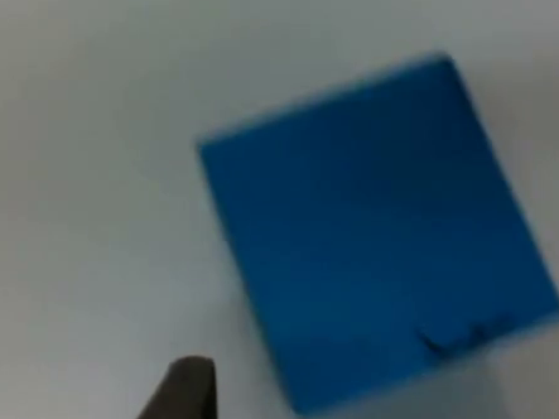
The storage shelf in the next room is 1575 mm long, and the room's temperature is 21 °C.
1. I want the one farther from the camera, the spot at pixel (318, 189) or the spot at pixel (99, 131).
The spot at pixel (99, 131).
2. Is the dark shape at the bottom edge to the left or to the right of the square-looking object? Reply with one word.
Left
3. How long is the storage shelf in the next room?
The storage shelf is 1575 mm long.
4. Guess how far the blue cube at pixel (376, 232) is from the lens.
About 12.8 cm.
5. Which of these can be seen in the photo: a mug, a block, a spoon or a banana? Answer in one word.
Block
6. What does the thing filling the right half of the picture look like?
A blue square block
